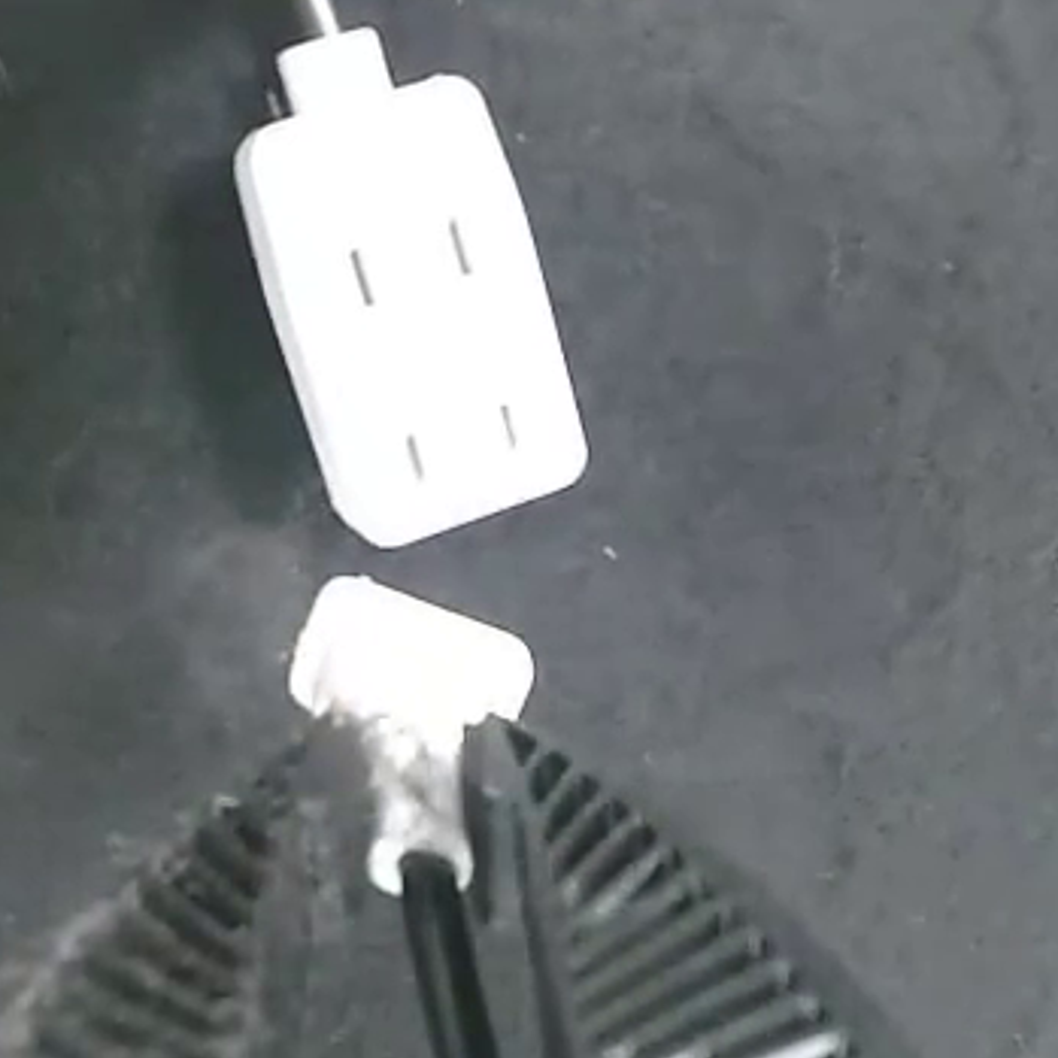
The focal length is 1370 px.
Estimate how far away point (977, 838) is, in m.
0.228
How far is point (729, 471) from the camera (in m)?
0.194
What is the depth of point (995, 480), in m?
0.210
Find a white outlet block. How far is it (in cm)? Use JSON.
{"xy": [407, 325], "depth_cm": 15.3}
